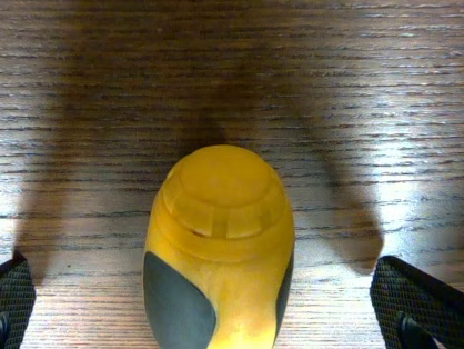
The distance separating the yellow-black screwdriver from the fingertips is 4 centimetres.
